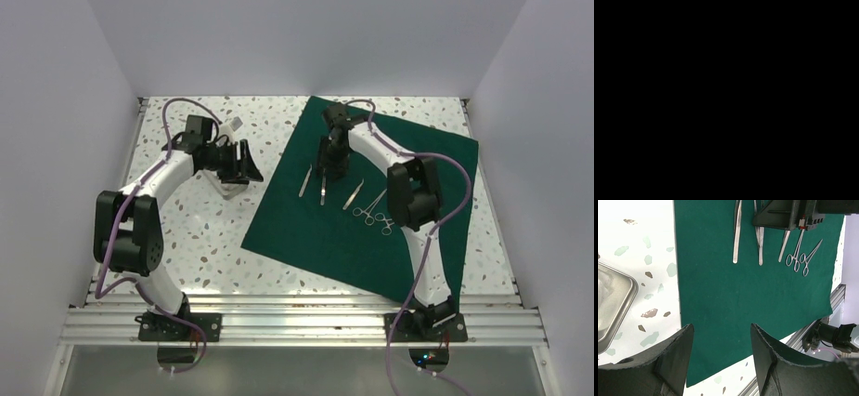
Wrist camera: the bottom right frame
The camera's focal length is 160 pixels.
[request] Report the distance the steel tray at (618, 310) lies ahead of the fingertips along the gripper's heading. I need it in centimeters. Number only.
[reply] 3.4
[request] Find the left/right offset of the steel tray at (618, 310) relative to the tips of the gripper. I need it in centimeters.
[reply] left by 12.4
